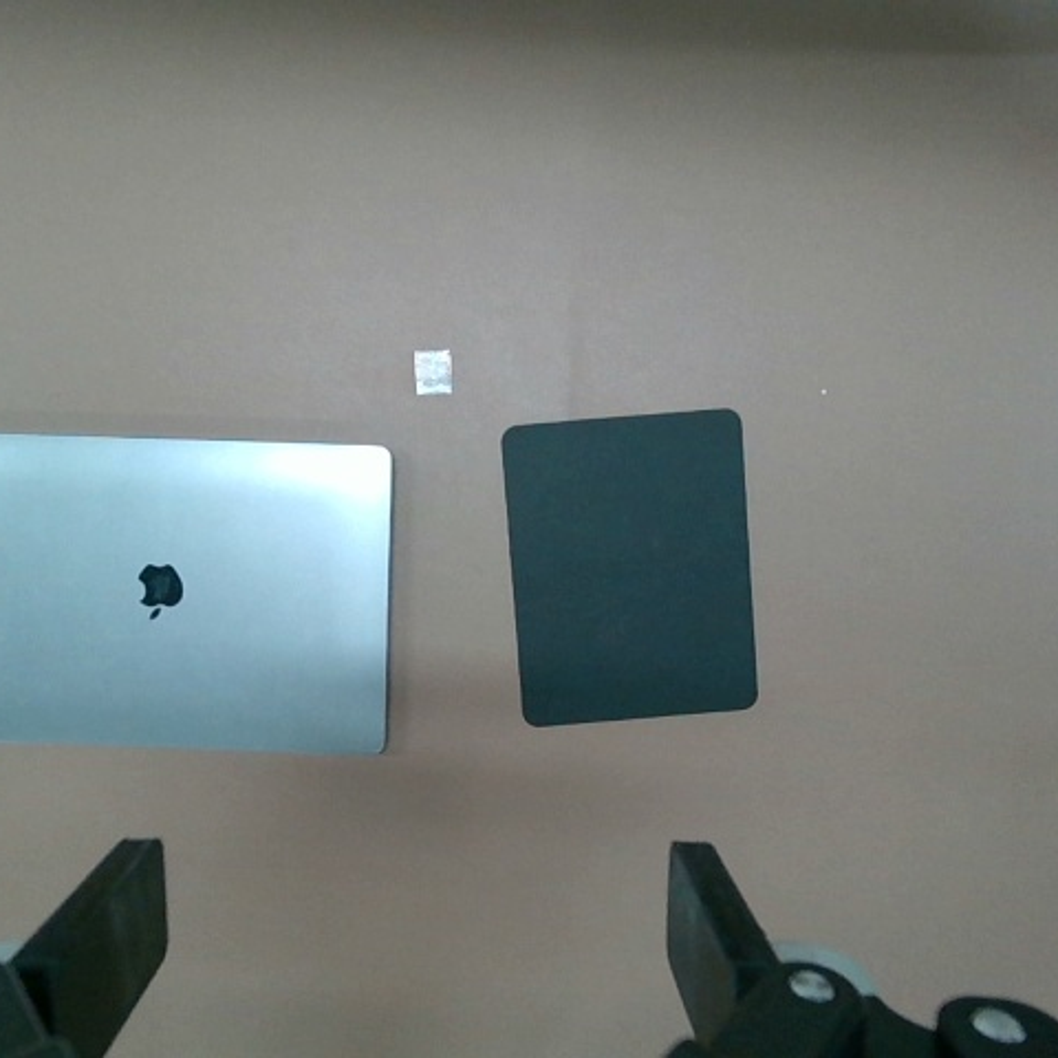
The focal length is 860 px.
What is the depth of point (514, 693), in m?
0.591
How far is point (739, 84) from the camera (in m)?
0.566
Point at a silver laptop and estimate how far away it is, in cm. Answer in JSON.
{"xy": [153, 594], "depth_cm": 57.6}
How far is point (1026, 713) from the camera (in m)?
0.592
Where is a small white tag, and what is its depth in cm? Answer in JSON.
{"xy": [433, 362], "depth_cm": 57.8}
